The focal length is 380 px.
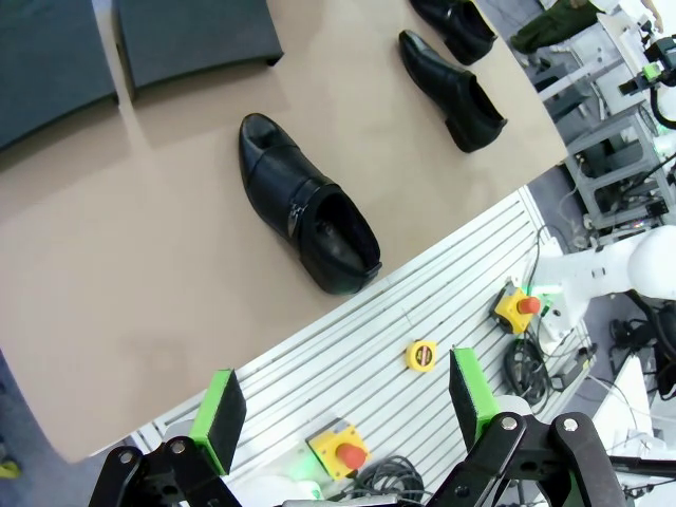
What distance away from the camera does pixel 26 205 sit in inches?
14.61

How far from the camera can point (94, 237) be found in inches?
16.00

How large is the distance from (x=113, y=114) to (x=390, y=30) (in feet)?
1.764

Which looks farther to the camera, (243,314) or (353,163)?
(353,163)

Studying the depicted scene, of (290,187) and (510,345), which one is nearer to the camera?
(290,187)

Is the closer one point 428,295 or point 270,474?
point 270,474

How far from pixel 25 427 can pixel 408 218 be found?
1446 mm

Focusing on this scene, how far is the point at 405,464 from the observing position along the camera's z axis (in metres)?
0.658

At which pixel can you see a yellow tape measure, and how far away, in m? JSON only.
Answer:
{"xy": [420, 356], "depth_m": 0.697}

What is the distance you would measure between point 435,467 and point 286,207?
0.603 m

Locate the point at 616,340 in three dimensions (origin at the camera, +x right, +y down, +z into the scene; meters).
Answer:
(2.111, 0.611, 2.330)

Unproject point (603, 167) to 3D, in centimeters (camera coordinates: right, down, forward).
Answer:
(190.5, -66.2, 223.8)

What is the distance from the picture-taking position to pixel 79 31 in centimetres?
34.5

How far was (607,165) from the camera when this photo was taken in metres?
2.215

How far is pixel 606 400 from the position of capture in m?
0.796

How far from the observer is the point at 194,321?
44.2 centimetres

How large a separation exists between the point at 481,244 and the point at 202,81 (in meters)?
0.666

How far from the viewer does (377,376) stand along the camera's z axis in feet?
2.232
